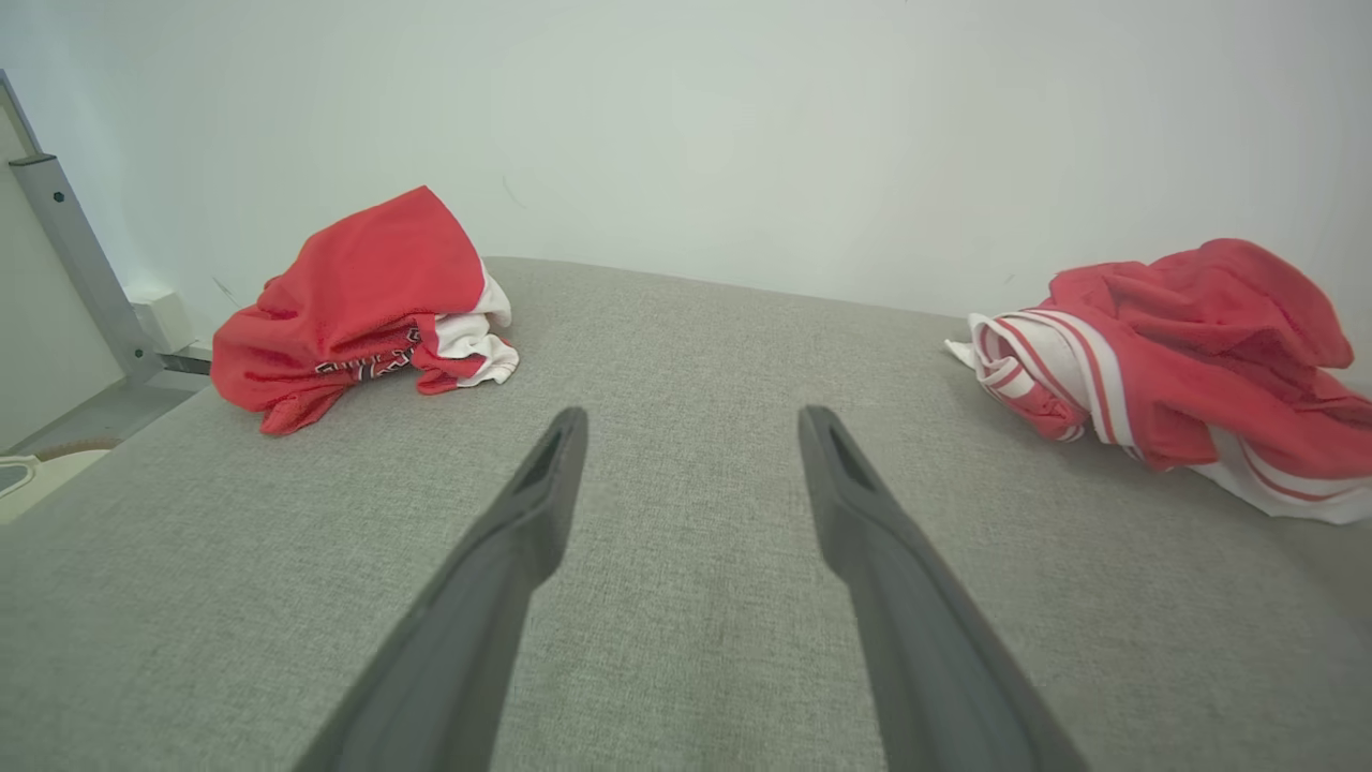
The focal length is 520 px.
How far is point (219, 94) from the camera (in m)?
0.583
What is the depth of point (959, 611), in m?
0.065
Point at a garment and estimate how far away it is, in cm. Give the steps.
Location: (388, 301)
Edges: (213, 343), (491, 277)
Size in pixels = √((491 − 213)² + (343 − 277)²) = 286 px
True size ≈ 15.0 cm
Depth = focal length × true size / size in pixels = 520 × 15.0 / 286 = 27.3 cm
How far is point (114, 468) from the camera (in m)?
0.239
